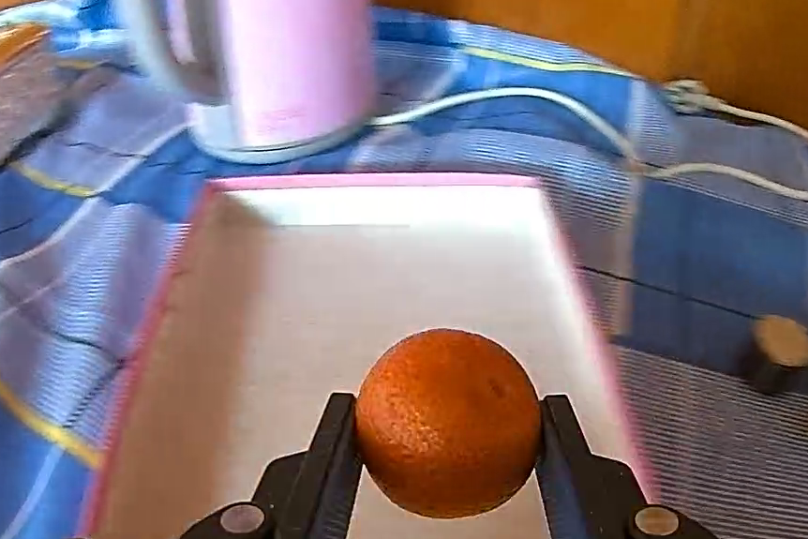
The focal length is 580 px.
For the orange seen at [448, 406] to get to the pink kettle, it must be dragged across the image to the left.
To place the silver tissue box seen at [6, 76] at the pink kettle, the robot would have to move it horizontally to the right in the image.
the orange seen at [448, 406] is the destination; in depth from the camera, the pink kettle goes closer
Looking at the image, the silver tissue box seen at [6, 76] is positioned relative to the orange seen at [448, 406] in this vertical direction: up.
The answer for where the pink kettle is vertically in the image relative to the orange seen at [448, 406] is up.
